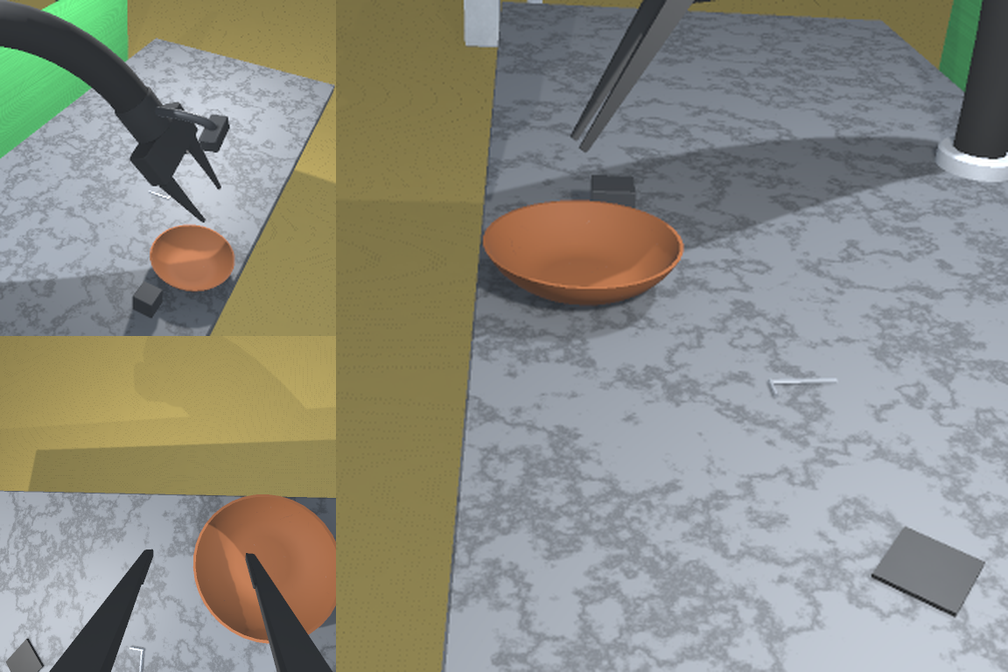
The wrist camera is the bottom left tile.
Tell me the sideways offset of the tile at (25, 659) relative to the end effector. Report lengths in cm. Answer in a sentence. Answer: In the left-right direction, the tile at (25, 659) is displaced from the claw by 26.0 centimeters to the left.
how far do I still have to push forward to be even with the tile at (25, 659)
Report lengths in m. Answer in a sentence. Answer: The approach-axis offset between the TCP and the tile at (25, 659) is 0.085 meters.
